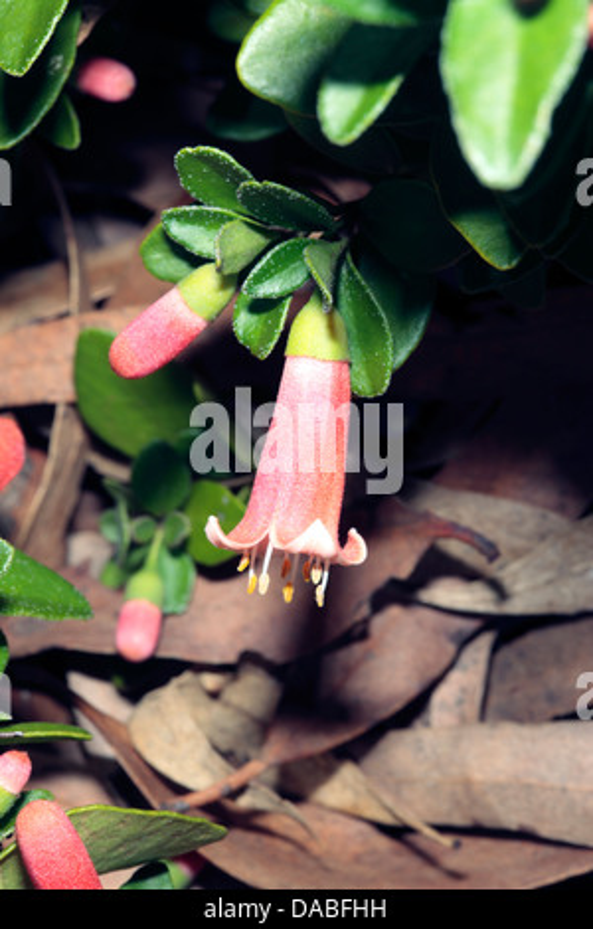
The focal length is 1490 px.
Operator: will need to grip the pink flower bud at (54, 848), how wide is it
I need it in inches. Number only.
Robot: 0.3
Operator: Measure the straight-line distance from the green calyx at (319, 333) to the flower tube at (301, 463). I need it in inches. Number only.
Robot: 0.6
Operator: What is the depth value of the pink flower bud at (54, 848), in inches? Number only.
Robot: 6.6
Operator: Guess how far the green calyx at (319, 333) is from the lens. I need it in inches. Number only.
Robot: 6.7
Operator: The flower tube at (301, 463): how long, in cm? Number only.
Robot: 3.5
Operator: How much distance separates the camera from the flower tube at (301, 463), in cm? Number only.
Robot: 16.9
